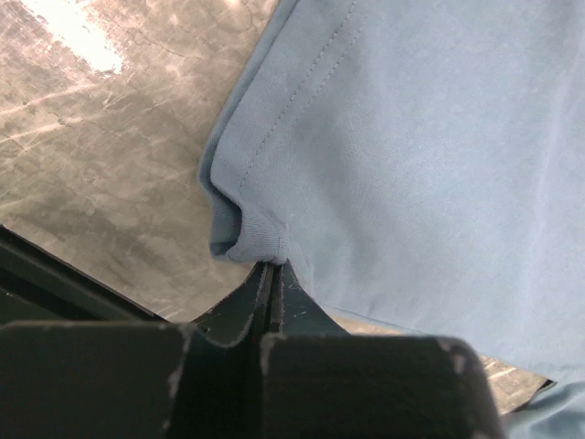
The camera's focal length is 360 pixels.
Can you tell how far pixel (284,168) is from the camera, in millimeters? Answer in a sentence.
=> Seen from the camera, pixel (284,168) lies at a depth of 152 mm.
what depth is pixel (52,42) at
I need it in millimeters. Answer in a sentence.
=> The camera is separated from pixel (52,42) by 109 mm.
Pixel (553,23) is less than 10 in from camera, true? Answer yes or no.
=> Yes
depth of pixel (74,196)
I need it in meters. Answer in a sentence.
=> The depth of pixel (74,196) is 0.135 m.
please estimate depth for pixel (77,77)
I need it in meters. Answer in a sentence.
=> Pixel (77,77) lies at roughly 0.116 m from the camera.
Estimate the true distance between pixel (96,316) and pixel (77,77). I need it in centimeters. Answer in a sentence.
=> Measured in 3D, the distance from pixel (96,316) to pixel (77,77) is 10.6 cm.
